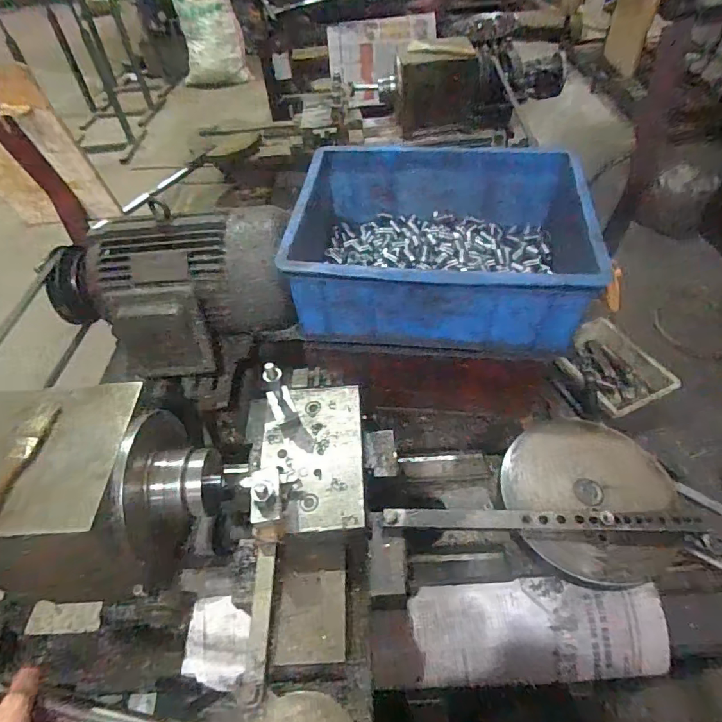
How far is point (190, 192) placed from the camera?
132.0 centimetres

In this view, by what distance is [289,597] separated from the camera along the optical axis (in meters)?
0.460

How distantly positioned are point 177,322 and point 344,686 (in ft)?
1.552

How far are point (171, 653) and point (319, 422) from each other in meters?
0.373

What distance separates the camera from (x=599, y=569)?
18.97 inches

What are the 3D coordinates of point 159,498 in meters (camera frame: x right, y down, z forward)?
(-0.195, 0.133, 0.448)

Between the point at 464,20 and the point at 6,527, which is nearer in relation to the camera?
the point at 6,527

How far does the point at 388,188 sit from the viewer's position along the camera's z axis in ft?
2.666

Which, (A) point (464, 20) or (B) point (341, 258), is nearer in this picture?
(B) point (341, 258)

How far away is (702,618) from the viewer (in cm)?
55.4

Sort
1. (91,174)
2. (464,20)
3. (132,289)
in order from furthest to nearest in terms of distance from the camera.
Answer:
(464,20)
(91,174)
(132,289)

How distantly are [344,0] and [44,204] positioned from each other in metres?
2.065

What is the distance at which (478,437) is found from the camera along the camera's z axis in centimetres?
75.8

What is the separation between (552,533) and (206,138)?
121.4cm

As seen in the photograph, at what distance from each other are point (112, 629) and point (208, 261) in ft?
1.669

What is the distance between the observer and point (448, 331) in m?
0.647

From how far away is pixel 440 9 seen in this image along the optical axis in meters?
2.332

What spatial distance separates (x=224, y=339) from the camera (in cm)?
73.1

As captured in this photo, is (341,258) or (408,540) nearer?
(408,540)

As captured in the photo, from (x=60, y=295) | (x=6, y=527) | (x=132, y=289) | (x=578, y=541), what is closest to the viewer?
(x=6, y=527)

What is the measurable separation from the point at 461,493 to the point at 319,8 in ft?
8.595

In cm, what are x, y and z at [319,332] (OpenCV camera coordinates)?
(-5.9, -4.1, 66.1)

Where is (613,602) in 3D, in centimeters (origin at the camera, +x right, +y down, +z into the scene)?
(29.7, 28.3, 54.3)
